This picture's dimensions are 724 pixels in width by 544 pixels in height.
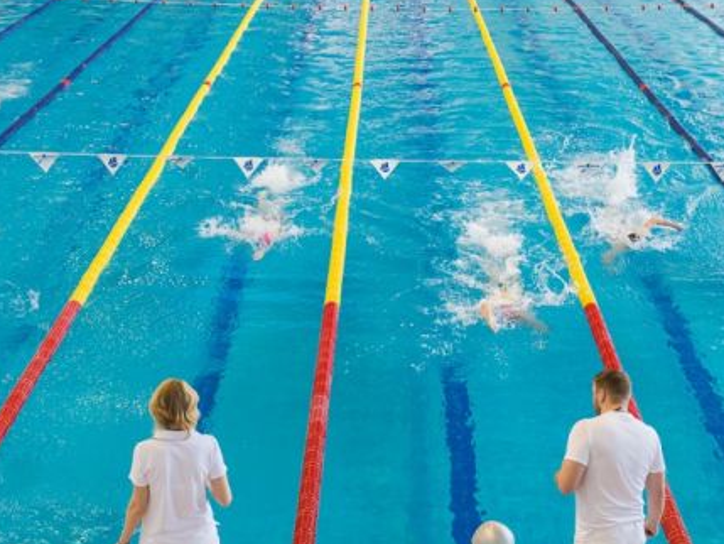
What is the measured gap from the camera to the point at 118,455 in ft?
19.0

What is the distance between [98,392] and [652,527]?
143 inches

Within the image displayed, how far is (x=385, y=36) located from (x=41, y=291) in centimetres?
790

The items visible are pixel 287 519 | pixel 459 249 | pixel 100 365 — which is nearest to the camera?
pixel 287 519

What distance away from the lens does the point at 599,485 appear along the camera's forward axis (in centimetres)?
349

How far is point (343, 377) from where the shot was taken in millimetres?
6507

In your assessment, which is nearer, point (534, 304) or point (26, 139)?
point (534, 304)

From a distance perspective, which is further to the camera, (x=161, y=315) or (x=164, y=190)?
(x=164, y=190)

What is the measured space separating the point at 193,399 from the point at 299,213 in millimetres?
5344

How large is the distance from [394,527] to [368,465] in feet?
1.62

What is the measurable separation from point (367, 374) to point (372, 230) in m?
2.14

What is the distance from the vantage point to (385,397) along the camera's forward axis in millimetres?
6315

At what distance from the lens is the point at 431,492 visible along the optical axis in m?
5.57

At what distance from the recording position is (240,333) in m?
7.01

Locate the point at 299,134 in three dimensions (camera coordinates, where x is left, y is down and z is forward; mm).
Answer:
(553, -1224, 10723)

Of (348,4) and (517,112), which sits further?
(348,4)

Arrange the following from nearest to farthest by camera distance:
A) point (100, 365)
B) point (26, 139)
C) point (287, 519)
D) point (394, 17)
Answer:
point (287, 519) < point (100, 365) < point (26, 139) < point (394, 17)

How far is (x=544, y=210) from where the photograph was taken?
8.88 meters

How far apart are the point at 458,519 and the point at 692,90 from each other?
8125mm

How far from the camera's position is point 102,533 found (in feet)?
17.1

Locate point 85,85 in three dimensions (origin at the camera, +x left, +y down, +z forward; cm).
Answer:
(285, -192, 1247)

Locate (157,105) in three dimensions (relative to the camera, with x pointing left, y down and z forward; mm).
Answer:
(1973, -1608, 11678)

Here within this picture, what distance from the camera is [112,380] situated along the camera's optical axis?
648cm
